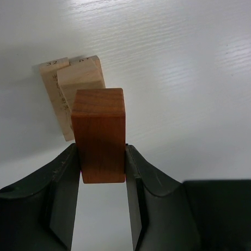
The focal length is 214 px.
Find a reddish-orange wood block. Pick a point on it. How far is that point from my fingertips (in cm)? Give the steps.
Where the fingertips would meet: pixel (102, 147), depth ~ 14.9 cm
Reddish-orange wood block: pixel (98, 134), depth ~ 12.2 cm
Ahead = object depth - fingertip depth = 12.2 - 14.9 = -2.7 cm
Right of the fingertips ~ -0.1 cm
Down from the fingertips ~ -1.1 cm
Straight-line distance = sqrt(ahead**2 + right**2 + down**2) = sqrt((-2.7)**2 + (-0.1)**2 + (-1.1)**2) = 2.9 cm
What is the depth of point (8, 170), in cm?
22.3
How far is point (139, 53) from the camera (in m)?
0.193
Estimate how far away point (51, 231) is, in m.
0.075
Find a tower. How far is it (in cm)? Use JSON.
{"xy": [69, 93], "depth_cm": 15.0}
